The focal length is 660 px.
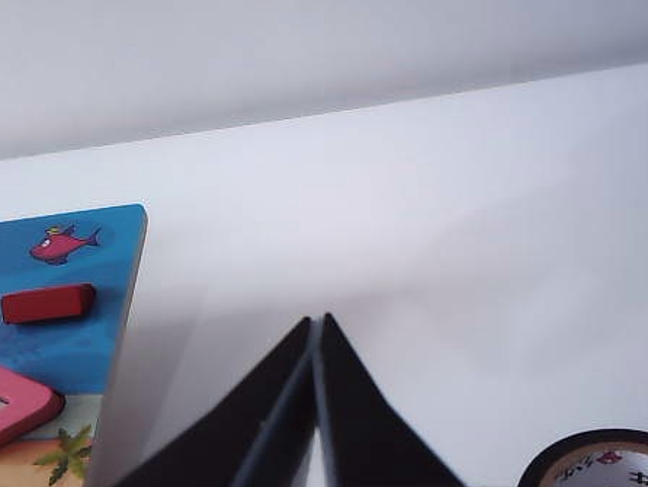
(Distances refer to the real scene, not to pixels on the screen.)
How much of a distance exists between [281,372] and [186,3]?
478mm

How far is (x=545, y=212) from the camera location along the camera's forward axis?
34.5 centimetres

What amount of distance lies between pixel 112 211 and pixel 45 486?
12.4cm

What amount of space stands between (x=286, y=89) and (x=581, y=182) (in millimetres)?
287

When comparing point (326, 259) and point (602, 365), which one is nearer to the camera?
point (602, 365)

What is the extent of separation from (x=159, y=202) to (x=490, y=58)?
0.29 meters

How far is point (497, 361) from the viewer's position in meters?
0.26

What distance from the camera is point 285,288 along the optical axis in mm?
339

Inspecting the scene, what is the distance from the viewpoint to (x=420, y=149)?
17.47 inches

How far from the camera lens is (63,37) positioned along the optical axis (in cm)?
55.2

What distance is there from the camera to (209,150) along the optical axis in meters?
0.53

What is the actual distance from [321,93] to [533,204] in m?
0.26

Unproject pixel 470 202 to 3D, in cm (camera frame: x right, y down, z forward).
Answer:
(8.3, -2.3, 37.0)

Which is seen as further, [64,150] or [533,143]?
[64,150]

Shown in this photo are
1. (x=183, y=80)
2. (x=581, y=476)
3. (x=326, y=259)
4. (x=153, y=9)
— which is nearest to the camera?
(x=581, y=476)

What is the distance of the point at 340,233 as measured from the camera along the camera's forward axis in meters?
0.37

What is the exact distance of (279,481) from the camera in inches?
4.12

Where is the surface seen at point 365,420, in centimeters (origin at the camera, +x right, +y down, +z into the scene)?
(0.6, 2.6, 9.7)

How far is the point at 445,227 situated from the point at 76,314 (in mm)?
188

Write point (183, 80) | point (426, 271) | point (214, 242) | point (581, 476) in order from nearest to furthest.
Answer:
point (581, 476) → point (426, 271) → point (214, 242) → point (183, 80)

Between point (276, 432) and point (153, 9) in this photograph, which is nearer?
point (276, 432)

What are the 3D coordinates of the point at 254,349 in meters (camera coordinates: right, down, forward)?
(-0.031, 0.048, 0.303)

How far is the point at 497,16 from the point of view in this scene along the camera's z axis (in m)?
0.52
